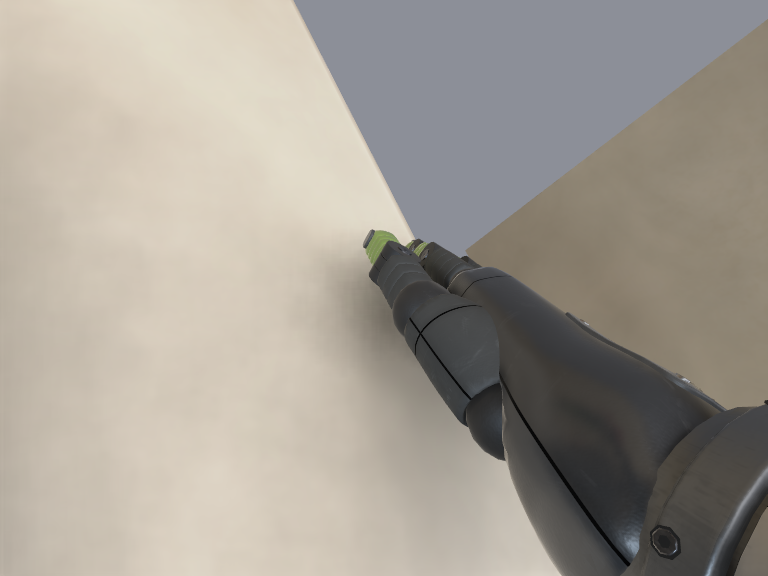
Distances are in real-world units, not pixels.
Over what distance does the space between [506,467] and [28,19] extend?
32.4 centimetres

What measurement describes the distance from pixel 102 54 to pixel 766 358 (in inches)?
72.11

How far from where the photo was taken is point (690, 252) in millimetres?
1372

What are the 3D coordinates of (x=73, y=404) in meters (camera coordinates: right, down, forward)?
(-0.096, 0.036, 0.115)

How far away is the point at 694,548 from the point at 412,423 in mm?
142

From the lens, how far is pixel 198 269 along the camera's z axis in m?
0.159

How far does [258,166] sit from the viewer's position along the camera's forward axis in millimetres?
209

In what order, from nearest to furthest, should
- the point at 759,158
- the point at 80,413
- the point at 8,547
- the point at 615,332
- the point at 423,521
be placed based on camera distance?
the point at 8,547 < the point at 80,413 < the point at 423,521 < the point at 759,158 < the point at 615,332

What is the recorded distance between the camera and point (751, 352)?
128.5 cm

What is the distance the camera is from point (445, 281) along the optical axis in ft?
0.496

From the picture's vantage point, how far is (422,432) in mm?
185

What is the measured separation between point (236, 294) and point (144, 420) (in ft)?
0.195

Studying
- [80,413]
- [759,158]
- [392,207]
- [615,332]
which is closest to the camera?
[80,413]

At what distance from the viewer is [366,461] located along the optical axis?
161 millimetres

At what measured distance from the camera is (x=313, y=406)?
15.9 centimetres

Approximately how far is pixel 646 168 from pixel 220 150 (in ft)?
5.596

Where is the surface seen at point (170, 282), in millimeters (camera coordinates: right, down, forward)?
(-86, -2, 150)

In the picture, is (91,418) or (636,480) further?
(91,418)

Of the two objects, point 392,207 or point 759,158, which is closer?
point 392,207

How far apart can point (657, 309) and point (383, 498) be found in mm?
1697

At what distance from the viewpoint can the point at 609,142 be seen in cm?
151.6

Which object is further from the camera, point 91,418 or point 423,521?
point 423,521

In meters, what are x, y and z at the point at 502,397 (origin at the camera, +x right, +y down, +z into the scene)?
(0.029, 0.027, 0.090)
